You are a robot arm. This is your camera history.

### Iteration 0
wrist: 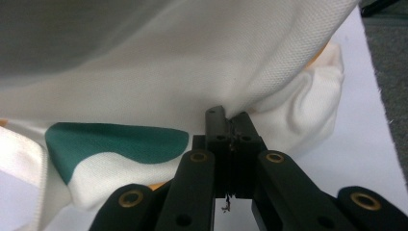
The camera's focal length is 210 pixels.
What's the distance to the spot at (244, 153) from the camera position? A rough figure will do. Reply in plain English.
Its depth is about 0.08 m.
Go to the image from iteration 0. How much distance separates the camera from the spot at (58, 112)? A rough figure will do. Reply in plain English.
About 0.14 m from the camera.

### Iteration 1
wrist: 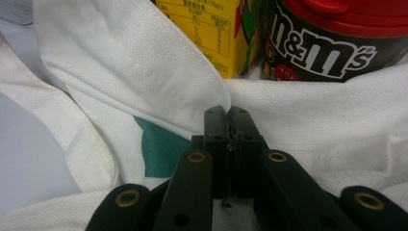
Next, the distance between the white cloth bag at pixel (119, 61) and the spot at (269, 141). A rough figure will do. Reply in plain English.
approx 0.09 m

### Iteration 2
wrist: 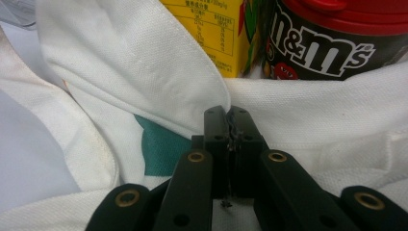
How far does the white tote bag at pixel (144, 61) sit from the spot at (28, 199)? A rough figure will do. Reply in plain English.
They're about 0.10 m apart.
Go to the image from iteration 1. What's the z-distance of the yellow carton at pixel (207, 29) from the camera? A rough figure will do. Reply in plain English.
The depth is 0.11 m.
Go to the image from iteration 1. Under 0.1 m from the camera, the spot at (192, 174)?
Yes.

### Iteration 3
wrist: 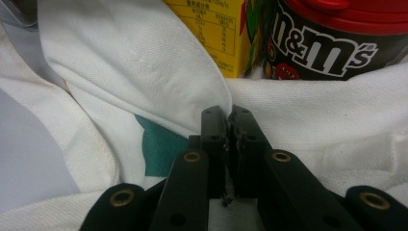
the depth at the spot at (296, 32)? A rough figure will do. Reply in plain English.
0.09 m or so.
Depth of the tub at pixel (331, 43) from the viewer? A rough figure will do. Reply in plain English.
The camera is 0.09 m from the tub at pixel (331, 43).
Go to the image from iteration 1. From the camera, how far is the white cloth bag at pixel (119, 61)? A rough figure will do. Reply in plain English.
Looks like 0.12 m.
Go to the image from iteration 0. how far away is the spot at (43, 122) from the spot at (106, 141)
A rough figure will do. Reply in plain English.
Roughly 0.05 m in a straight line.

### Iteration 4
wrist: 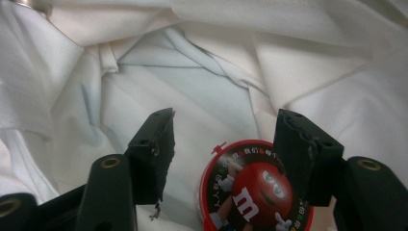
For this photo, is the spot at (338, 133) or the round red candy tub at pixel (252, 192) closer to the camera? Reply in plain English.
Should be the round red candy tub at pixel (252, 192).
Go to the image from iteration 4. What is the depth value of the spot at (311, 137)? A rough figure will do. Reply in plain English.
Around 0.07 m.
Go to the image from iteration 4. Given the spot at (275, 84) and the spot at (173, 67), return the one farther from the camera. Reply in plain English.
The spot at (173, 67) is farther.
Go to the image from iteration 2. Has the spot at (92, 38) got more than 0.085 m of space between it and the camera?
Yes.
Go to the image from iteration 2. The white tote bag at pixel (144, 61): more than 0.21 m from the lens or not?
No.
